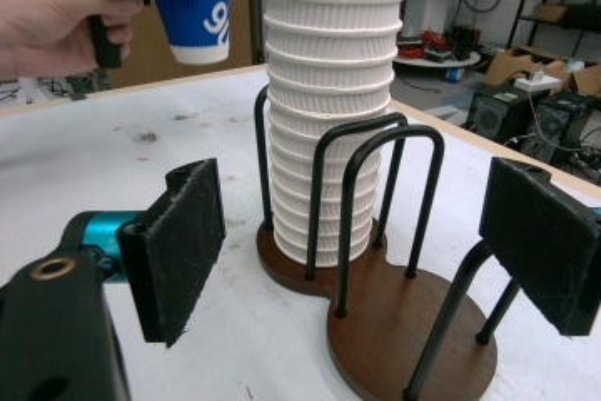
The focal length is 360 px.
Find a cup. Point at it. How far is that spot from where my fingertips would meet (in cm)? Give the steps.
Where the fingertips would meet: at (352, 221), depth ≈ 11.2 cm
Cup: at (194, 19), depth ≈ 33.5 cm
Forward = object depth - fingertip depth = 33.5 - 11.2 = 22.3 cm
Right of the fingertips ≈ -12.9 cm
Down from the fingertips ≈ -17.4 cm
Distance = √(forward² + right² + down²) = √(22.3² + (-12.9)² + (-17.4)²) = 31.1 cm
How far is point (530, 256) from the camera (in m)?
0.086
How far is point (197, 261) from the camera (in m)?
0.092
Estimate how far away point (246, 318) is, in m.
0.246
